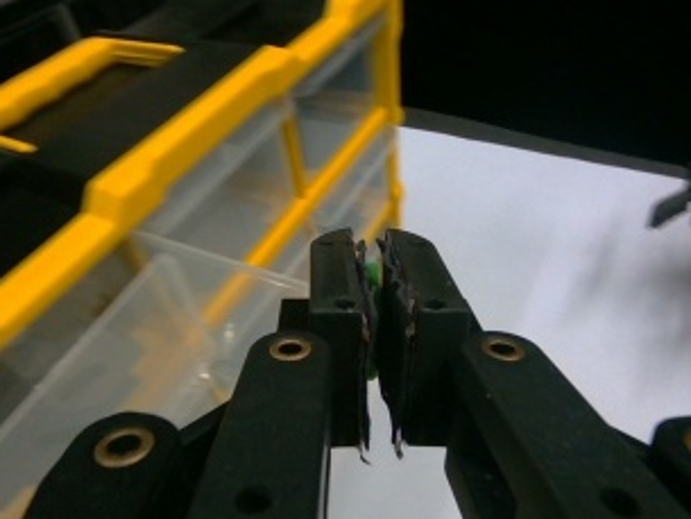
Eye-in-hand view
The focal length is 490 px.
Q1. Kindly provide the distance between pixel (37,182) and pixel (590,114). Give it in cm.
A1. 129.8

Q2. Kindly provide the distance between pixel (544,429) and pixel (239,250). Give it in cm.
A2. 24.2

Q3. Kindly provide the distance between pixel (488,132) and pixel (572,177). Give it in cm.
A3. 82.3

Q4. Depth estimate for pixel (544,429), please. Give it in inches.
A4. 2.3

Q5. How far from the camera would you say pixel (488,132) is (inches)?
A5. 55.5

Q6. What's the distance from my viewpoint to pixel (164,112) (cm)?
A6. 22.5

